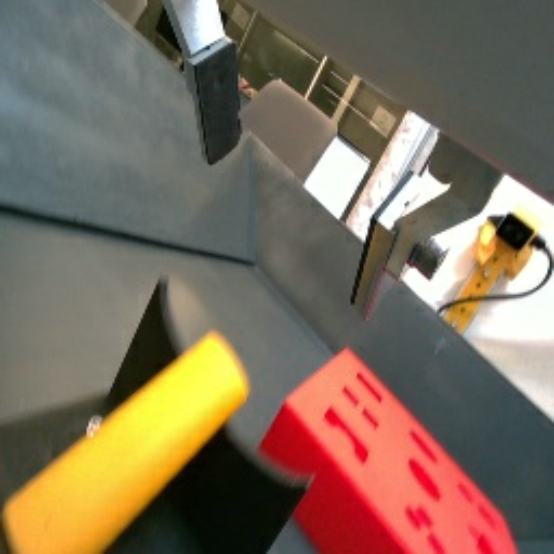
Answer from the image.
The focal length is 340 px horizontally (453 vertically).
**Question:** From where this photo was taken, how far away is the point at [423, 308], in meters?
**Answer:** 0.550 meters

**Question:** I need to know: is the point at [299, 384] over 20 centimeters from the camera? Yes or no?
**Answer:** Yes

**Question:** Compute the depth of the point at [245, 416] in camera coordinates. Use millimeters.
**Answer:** 304 millimeters

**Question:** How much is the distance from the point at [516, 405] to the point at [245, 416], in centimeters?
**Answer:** 41.8 centimeters

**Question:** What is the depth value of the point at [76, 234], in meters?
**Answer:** 0.331 meters

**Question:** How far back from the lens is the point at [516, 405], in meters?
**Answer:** 0.481 meters

